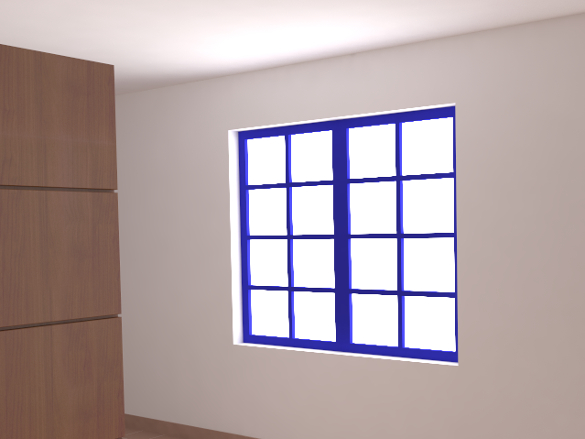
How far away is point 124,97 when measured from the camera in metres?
6.19

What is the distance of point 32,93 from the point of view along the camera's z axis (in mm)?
2448

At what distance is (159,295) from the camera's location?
5.95m

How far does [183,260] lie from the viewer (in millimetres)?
5786

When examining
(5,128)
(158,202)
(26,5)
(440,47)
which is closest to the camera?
(5,128)

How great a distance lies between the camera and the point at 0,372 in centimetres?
234

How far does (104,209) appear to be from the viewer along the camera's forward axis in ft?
8.61

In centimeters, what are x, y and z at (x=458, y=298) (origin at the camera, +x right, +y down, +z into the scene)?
(90, 43, 437)

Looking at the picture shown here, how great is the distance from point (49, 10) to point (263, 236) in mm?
2080

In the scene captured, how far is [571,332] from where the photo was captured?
395cm

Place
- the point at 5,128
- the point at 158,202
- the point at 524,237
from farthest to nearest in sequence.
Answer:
the point at 158,202 > the point at 524,237 > the point at 5,128

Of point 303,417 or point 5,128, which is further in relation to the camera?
point 303,417

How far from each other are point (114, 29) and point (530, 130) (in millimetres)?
2175

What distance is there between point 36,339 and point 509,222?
8.50ft

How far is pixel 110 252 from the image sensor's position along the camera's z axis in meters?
2.63

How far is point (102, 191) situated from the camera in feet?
8.67

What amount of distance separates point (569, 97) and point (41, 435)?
2.89m

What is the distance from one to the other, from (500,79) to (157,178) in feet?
8.96

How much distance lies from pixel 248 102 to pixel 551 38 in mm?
2077

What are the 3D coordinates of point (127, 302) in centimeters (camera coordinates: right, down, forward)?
(-123, 63, 619)

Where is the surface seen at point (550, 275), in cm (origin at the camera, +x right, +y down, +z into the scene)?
(131, 28, 403)

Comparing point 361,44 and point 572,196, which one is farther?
point 361,44

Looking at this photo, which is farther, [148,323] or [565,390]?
[148,323]
